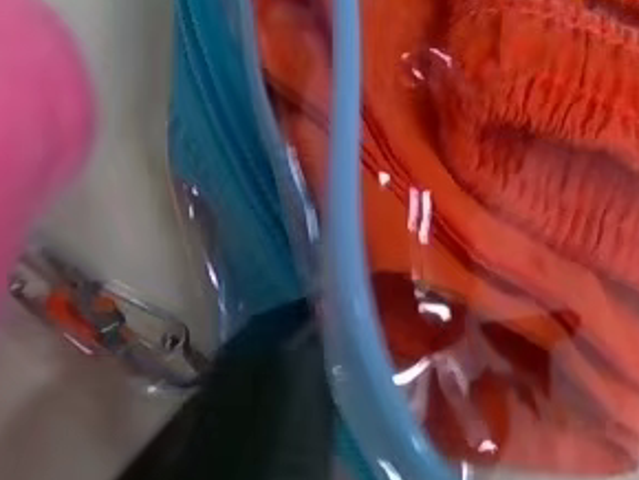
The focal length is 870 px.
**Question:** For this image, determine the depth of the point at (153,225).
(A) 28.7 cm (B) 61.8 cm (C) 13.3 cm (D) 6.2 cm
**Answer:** (C)

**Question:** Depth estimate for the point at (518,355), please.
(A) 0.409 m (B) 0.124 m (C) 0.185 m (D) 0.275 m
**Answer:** (B)

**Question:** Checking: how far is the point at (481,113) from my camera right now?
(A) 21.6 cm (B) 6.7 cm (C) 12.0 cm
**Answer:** (C)

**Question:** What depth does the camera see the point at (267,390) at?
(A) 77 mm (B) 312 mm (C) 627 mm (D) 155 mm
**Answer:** (A)

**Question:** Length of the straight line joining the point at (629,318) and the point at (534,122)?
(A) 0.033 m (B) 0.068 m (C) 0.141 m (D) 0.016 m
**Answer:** (A)

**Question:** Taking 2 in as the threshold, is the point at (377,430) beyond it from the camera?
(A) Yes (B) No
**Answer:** (A)

